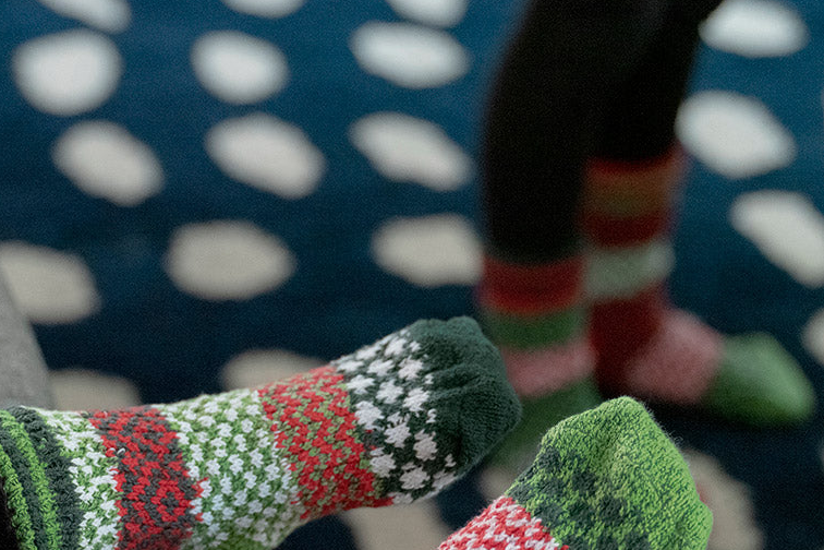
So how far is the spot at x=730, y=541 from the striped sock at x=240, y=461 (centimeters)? 32.8 cm
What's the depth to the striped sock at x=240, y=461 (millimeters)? 709 mm
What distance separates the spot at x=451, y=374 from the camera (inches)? 29.4 in
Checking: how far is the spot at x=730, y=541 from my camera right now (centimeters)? 92.6 cm
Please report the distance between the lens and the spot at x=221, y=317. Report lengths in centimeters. 103.3 cm
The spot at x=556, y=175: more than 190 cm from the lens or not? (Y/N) N
